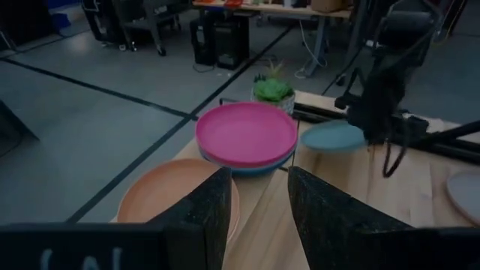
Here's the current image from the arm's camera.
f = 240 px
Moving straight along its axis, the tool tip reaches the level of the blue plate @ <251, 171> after 0.270 metres.
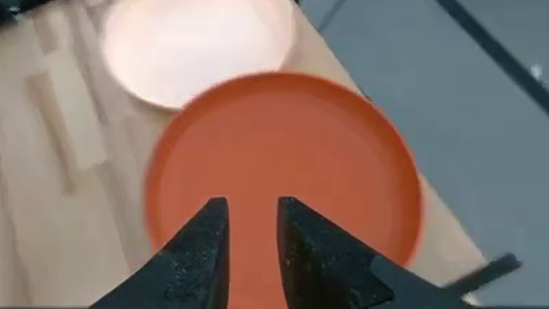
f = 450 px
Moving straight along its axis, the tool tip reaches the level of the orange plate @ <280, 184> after 0.200 metres.
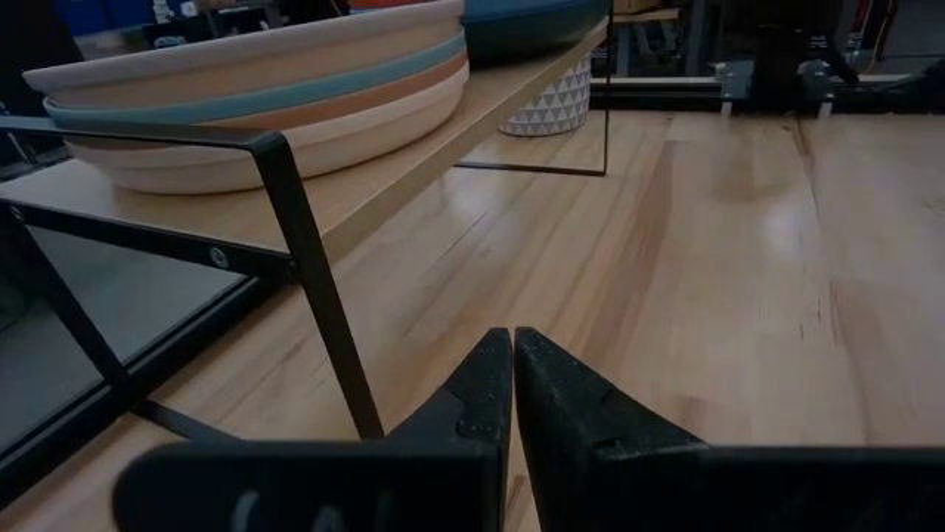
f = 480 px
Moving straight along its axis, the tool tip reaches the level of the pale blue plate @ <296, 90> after 0.071 metres.
